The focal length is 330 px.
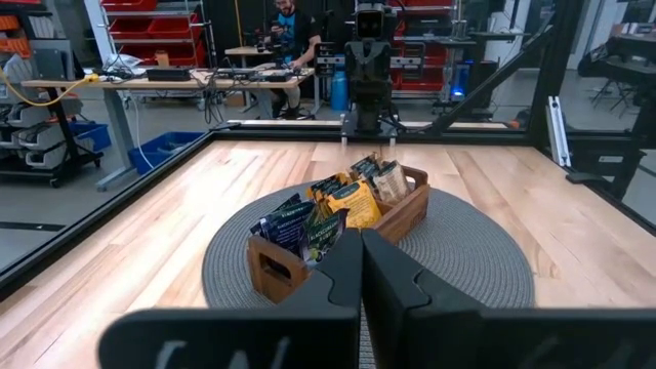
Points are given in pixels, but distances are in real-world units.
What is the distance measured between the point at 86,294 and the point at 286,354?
397mm

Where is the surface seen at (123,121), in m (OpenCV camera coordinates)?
(-1.663, -0.530, 2.641)

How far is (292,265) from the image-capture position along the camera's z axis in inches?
10.91

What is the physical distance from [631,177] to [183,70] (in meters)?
2.267

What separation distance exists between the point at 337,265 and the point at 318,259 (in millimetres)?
231

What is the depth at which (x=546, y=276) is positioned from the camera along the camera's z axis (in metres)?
0.350

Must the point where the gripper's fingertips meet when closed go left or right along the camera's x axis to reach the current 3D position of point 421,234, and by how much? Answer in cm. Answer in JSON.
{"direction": "right", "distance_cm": 10.5}

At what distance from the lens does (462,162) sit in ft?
2.112

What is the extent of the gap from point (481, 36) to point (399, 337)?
4215mm

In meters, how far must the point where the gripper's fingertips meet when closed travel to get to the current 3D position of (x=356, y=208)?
0.265

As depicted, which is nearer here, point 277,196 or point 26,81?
point 277,196

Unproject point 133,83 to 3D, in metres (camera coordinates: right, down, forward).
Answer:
(-1.229, -0.648, 2.052)

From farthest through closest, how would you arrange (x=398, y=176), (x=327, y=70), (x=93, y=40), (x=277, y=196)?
(x=93, y=40)
(x=327, y=70)
(x=277, y=196)
(x=398, y=176)

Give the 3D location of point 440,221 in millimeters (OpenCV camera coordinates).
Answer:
(148, 47, 448)

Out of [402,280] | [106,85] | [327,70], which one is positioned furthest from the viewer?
[106,85]

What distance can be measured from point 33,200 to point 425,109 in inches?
145.94

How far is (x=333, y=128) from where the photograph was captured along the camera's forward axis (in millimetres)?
792

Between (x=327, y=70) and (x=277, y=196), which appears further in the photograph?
(x=327, y=70)

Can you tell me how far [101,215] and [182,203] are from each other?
10.6 cm

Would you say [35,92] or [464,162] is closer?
[464,162]

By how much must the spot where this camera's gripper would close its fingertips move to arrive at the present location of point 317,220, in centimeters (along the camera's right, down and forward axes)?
(-2.3, 1.2, 19.9)

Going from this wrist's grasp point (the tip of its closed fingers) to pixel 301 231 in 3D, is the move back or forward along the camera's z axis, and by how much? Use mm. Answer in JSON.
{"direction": "forward", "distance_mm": 178}

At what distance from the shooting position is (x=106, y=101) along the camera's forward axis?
2.511 meters

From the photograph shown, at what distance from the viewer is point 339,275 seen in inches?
2.85

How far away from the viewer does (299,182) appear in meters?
0.566

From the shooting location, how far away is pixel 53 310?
317 mm

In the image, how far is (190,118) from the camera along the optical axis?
3.624 metres
